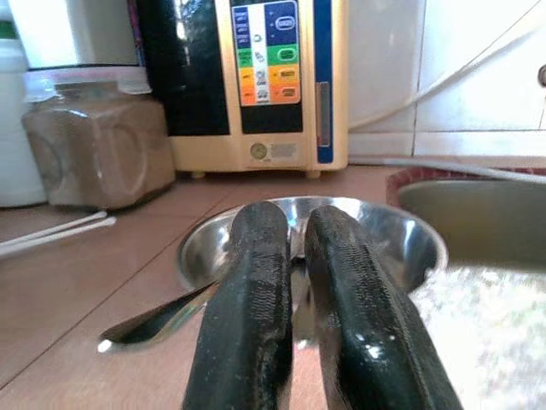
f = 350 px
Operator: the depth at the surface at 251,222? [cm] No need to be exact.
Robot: 9 centimeters.
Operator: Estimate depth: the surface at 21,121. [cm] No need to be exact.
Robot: 34 centimeters.
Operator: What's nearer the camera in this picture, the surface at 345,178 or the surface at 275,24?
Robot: The surface at 275,24.
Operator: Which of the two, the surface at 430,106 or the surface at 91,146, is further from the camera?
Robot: The surface at 430,106.
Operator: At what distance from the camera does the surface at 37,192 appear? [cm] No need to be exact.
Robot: 39 centimeters.
